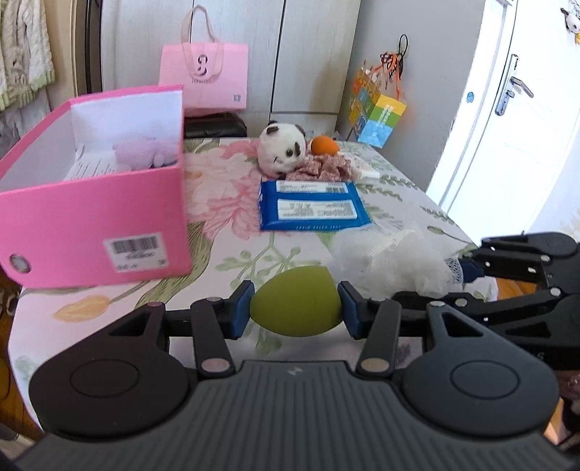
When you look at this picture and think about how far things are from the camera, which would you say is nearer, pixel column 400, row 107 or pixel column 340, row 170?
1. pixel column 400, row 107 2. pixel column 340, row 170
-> 2
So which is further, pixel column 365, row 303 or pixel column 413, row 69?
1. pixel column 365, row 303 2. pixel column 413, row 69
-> 2
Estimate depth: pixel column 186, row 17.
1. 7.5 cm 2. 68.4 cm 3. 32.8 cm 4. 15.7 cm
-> 2
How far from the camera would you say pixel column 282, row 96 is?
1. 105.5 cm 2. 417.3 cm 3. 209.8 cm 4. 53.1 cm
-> 1
